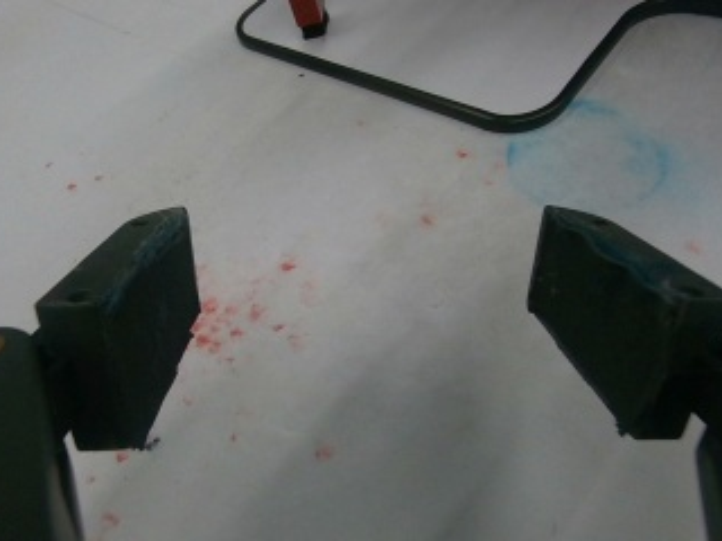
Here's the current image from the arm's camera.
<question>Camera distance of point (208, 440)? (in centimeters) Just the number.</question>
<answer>12.6</answer>
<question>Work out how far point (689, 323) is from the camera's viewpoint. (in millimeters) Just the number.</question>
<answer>73</answer>
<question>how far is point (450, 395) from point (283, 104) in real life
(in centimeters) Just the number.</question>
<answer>13.4</answer>
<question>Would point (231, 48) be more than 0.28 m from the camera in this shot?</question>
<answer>Nope</answer>
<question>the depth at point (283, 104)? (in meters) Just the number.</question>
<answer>0.196</answer>
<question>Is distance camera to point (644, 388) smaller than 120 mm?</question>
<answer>Yep</answer>
